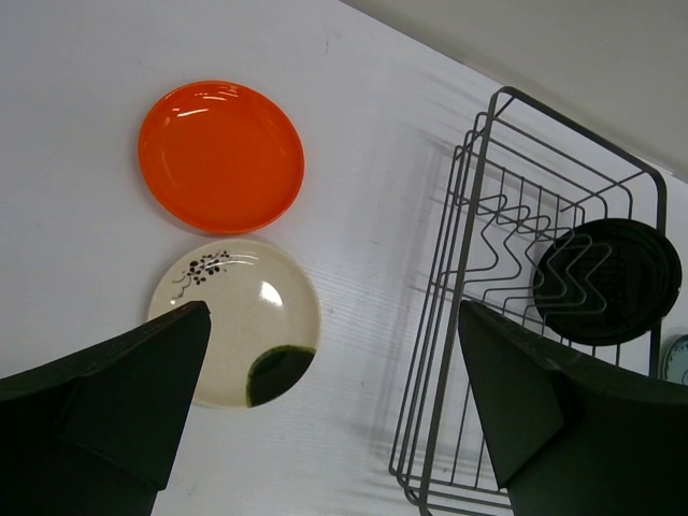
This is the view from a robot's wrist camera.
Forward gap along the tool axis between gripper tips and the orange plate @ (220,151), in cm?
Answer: 26.0 centimetres
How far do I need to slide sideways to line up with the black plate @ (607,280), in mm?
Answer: right 294 millimetres
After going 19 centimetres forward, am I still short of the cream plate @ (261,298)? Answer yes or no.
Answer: no
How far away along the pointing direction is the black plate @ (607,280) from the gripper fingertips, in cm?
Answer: 19.2 centimetres
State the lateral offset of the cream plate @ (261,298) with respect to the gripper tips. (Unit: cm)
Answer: left 7.4 centimetres
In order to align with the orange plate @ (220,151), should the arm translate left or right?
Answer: left
